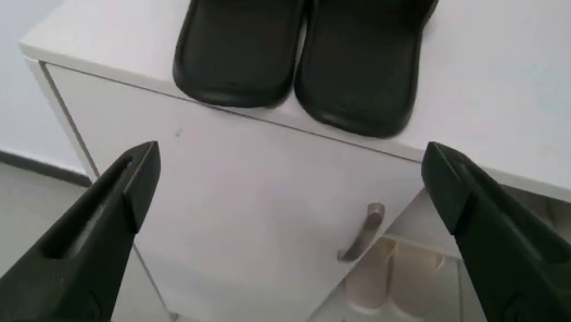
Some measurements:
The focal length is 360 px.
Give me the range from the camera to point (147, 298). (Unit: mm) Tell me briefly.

Relative to the camera, point (147, 298) sits at a depth of 775 mm.

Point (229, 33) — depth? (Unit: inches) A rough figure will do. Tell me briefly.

The distance from the camera to point (229, 33) is 9 in.

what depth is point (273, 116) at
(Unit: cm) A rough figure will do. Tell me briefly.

The depth of point (273, 116) is 23 cm.

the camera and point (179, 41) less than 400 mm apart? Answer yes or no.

Yes.

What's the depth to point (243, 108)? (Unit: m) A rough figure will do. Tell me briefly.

The distance from the camera to point (243, 108) is 0.22 m.

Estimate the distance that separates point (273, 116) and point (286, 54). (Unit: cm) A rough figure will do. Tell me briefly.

Measured in 3D, the distance from point (273, 116) to point (286, 54) is 4 cm.

